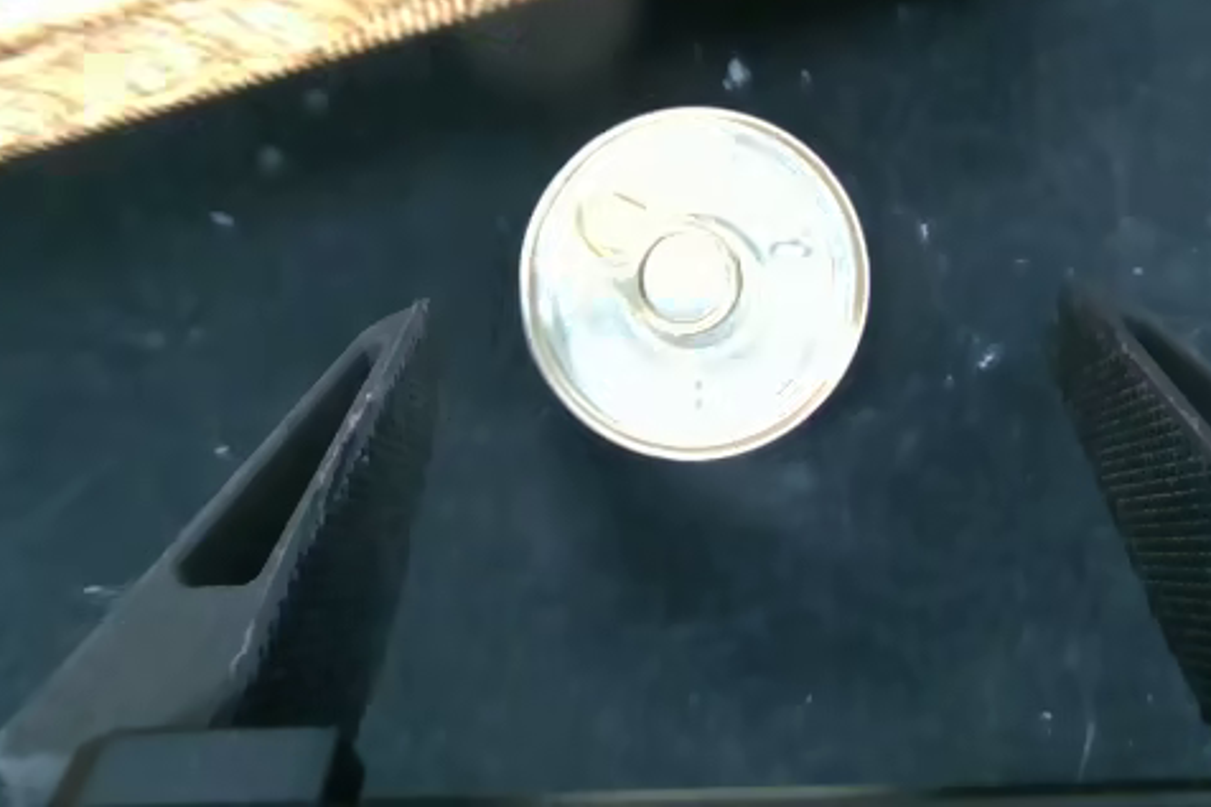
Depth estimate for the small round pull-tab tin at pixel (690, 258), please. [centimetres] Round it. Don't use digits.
Fifteen centimetres
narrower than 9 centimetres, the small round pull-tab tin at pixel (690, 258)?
Yes
